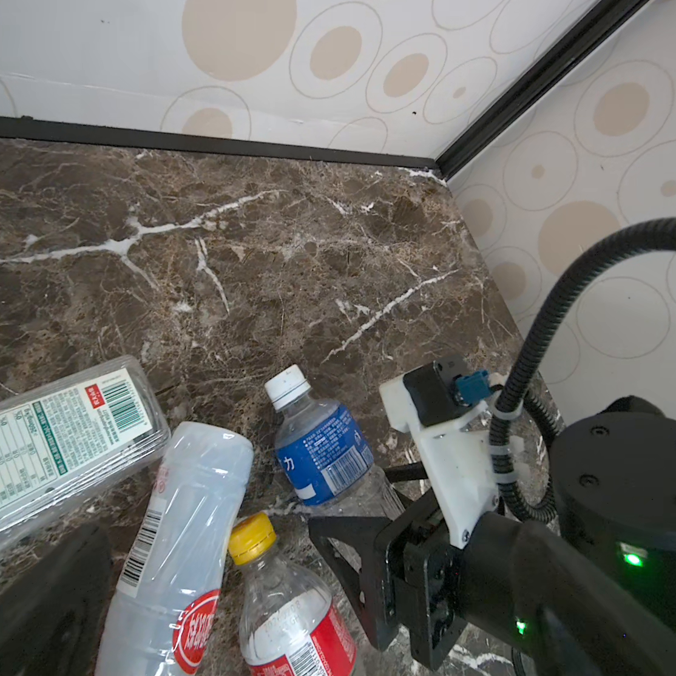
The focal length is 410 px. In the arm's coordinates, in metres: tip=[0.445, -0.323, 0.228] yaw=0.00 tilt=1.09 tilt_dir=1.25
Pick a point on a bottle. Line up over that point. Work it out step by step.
Bottle: pixel (162, 611)
Spot straight below the gripper: (149, 561)
Offset right in the image ≈ 0.010 m
Offset up in the image ≈ -0.022 m
Image right, in the arm's axes = (cos(yaw), sin(yaw)) = (cos(0.00), sin(0.00)) = (1.000, 0.000)
Image up, in the arm's axes = (-sin(yaw), cos(yaw)) = (0.000, 1.000)
Move = offset right × image right + offset up × image up = 0.010 × (1.000, 0.000) + (-0.022) × (0.000, 1.000) = (0.010, -0.022) m
Target = tip + move = (0.445, -0.323) + (0.010, -0.022) = (0.455, -0.345) m
Distance to move = √(0.010² + (-0.022)²) = 0.024 m
Lined up already (within 0.02 m)? 0.024 ≥ 0.02, so no
